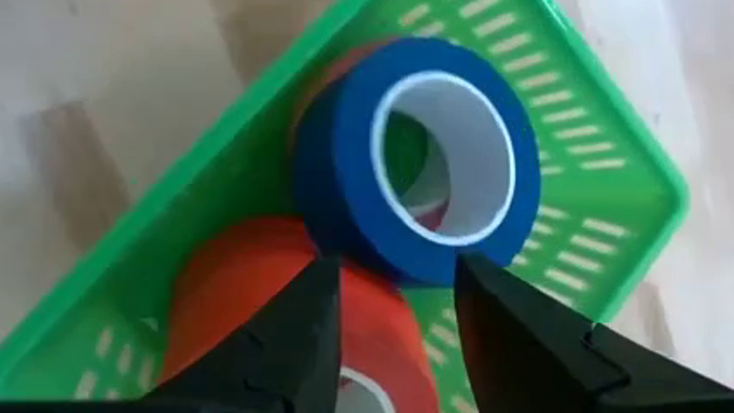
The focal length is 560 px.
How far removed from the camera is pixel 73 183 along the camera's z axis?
157mm

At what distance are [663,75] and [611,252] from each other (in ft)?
0.286

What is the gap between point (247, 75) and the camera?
17.2cm

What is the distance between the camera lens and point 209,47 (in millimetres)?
167

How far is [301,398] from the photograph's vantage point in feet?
0.211

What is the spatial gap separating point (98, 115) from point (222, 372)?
12.0 centimetres

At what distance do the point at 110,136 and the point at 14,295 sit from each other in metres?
0.051

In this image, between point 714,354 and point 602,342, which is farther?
point 714,354

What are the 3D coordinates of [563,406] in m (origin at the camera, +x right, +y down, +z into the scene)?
(0.024, 0.025, 0.071)

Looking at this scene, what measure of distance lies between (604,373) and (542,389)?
0.040 feet

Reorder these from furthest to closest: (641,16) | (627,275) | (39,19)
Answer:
(641,16) → (627,275) → (39,19)

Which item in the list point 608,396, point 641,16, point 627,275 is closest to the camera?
point 608,396

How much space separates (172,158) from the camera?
16.7 centimetres

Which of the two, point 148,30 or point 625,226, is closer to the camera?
point 148,30

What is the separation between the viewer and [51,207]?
156mm

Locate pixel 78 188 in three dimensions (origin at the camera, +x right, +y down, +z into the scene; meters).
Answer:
(-0.082, -0.005, 0.158)

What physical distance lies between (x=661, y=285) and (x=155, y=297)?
0.204m

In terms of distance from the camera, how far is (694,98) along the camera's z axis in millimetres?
242

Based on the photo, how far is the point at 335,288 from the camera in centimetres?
9.2

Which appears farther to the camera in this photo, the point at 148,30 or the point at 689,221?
the point at 689,221

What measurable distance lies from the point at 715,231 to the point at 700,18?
93 millimetres

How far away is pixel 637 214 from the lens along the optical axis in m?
0.201

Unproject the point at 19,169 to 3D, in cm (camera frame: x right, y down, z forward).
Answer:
(-9.5, -1.0, 15.2)
